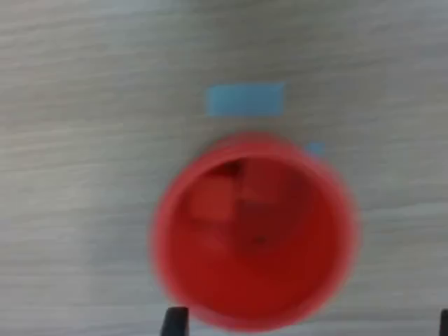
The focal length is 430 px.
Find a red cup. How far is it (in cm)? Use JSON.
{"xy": [253, 237], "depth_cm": 27.4}
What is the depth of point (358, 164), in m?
0.263
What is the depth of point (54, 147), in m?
0.263
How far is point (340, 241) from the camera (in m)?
0.202
